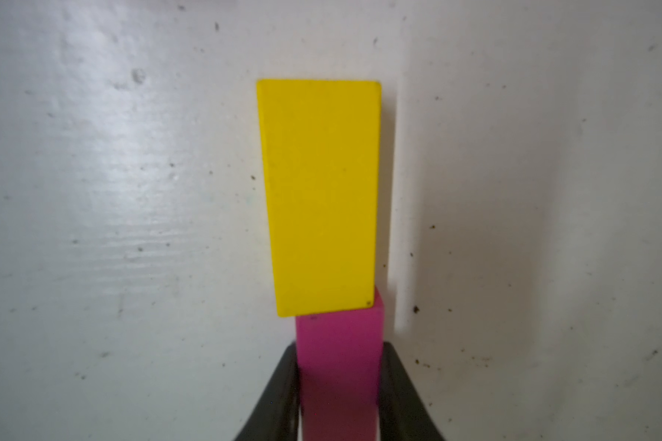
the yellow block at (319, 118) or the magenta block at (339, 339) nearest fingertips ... magenta block
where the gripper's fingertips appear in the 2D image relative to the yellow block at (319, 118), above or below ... below
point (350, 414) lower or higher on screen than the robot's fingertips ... lower
